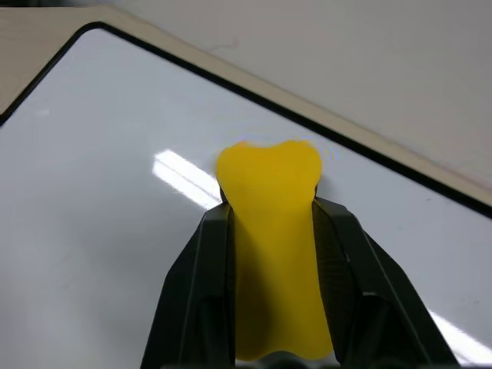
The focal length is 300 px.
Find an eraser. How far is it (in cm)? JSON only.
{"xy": [269, 176], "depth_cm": 9.9}
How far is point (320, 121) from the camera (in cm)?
13.8
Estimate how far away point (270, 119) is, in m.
0.131
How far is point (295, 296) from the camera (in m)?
0.089
